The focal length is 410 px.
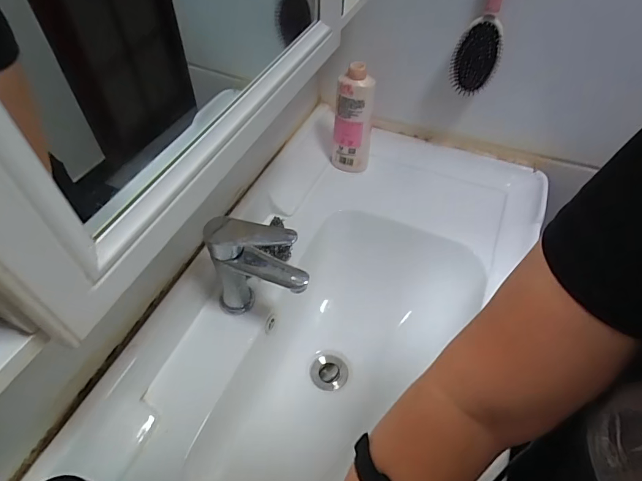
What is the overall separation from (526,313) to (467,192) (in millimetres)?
522

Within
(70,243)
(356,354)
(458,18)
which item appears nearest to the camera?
(70,243)

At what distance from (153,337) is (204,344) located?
0.072 m

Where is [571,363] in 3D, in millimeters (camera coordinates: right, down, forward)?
(156, 77, 256)

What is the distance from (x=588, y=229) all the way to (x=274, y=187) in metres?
0.523

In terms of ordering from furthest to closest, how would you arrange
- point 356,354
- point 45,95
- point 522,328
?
point 45,95 → point 356,354 → point 522,328

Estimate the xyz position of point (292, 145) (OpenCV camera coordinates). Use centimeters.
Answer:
(-5.2, -17.4, 75.5)

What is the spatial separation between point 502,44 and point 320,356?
0.563 meters

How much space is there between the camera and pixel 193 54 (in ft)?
2.962

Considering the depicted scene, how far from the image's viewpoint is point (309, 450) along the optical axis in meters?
0.616

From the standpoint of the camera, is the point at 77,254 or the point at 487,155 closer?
the point at 77,254

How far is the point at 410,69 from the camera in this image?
75.3 cm

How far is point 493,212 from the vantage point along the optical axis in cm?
71.3

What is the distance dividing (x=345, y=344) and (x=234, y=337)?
0.178m

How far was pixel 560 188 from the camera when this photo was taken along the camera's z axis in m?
0.782

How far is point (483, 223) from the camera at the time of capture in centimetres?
68.6

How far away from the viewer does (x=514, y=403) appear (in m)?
0.283

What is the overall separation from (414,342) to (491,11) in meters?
0.516

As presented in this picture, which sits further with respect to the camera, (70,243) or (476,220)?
(476,220)

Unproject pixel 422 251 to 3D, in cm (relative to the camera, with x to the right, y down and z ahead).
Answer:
(16.5, 1.7, 66.4)

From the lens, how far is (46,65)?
4.359 feet

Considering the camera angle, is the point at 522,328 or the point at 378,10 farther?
the point at 378,10

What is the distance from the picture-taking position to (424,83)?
2.600 ft
